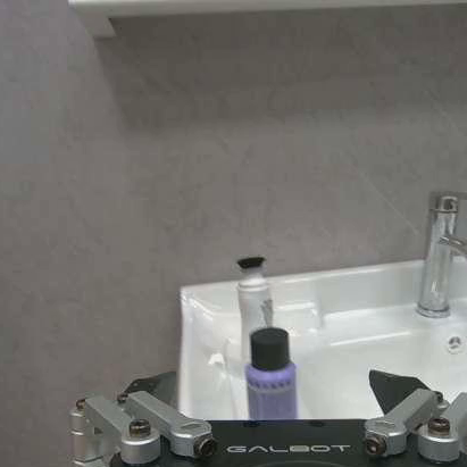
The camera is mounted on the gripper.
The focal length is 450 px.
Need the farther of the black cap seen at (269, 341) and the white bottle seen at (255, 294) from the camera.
white bottle
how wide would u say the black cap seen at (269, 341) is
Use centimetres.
3.1
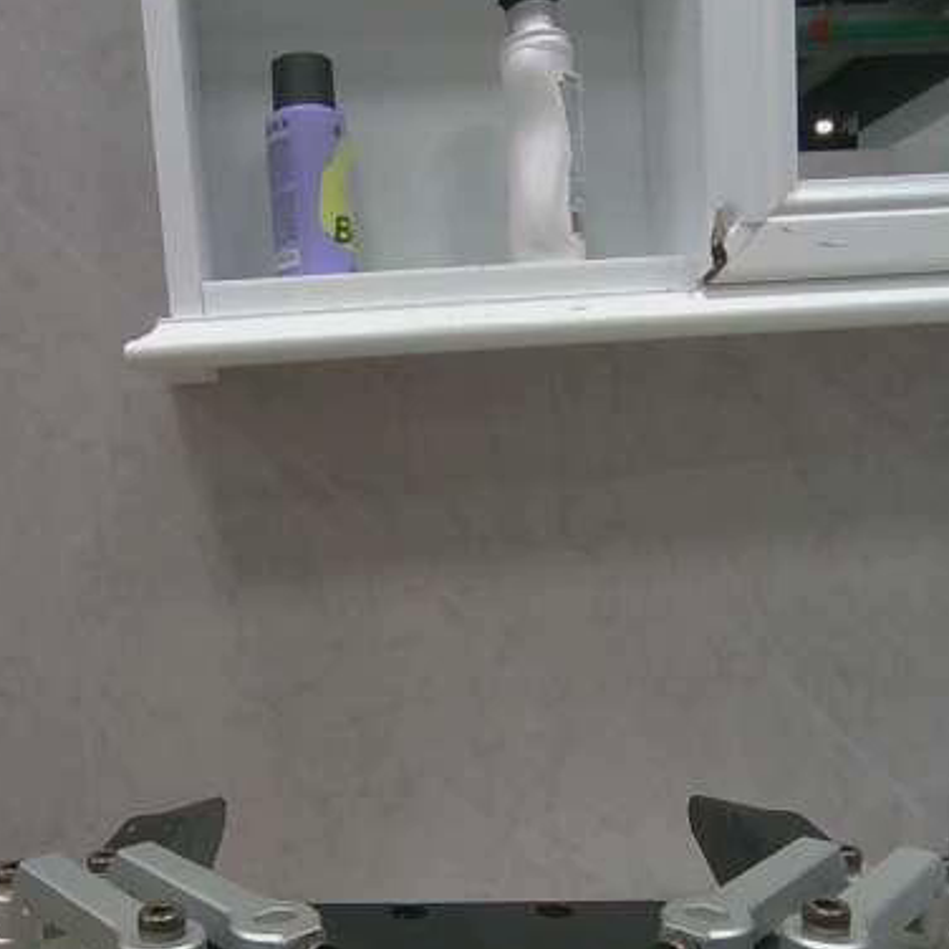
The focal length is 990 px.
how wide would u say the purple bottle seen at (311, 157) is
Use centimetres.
4.1
